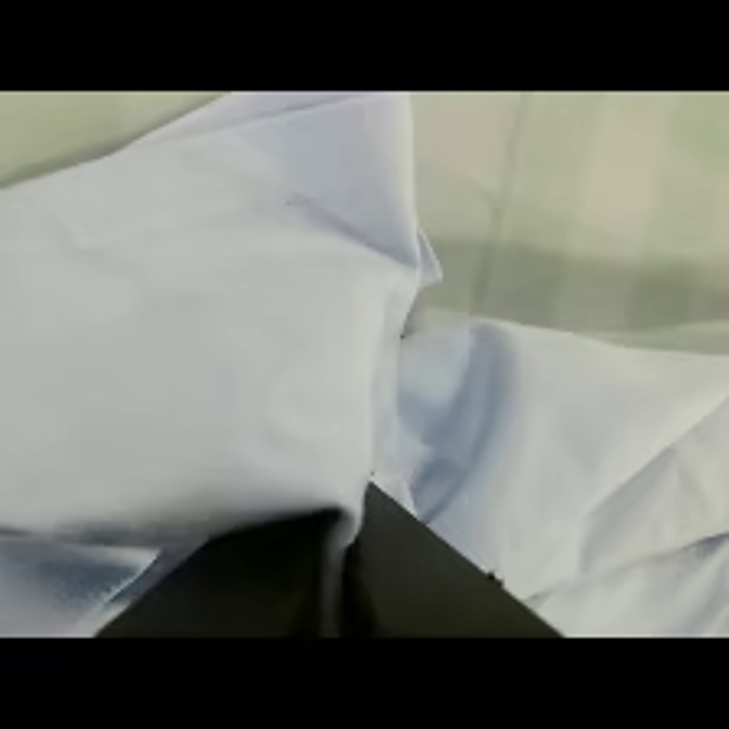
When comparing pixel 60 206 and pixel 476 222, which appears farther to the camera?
pixel 476 222

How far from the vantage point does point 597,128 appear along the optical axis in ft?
0.864

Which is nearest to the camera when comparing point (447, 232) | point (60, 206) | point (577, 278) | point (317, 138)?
point (60, 206)

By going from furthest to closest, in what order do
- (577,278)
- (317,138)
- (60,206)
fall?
(577,278) > (317,138) > (60,206)

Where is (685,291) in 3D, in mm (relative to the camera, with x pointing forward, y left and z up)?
(311, -137, 34)

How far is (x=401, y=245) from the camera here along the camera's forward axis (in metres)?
0.222

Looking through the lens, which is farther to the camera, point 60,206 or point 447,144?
point 447,144

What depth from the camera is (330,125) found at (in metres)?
0.204

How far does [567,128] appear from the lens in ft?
0.838

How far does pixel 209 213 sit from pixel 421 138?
0.069m

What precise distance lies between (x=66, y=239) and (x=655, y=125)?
8.35 inches

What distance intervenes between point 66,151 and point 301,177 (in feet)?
0.195

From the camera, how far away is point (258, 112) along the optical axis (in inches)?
7.65

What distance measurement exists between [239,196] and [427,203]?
6.1 cm

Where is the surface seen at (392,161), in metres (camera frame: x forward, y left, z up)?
(0.215, -0.015, 0.060)

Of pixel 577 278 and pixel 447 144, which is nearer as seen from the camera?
pixel 447 144

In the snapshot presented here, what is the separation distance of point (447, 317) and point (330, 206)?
0.055 metres

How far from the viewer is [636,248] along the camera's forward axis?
0.288 m

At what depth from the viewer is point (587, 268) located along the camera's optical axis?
27.5cm

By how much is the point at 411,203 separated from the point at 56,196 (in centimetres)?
9.7

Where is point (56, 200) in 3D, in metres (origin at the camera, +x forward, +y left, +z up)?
(0.171, 0.062, 0.039)

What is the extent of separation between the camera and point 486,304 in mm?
250

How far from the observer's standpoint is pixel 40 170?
16.8cm
